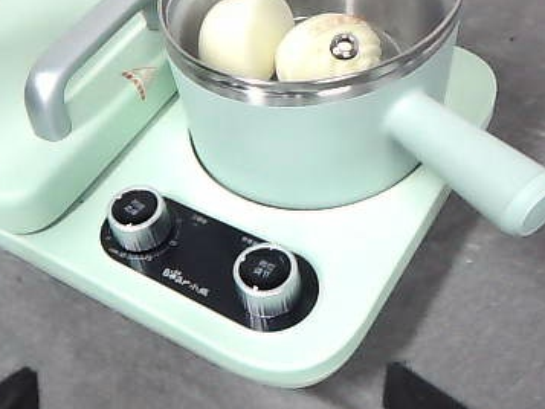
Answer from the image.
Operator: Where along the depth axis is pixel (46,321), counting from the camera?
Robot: 0.418 meters
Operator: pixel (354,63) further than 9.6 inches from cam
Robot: yes
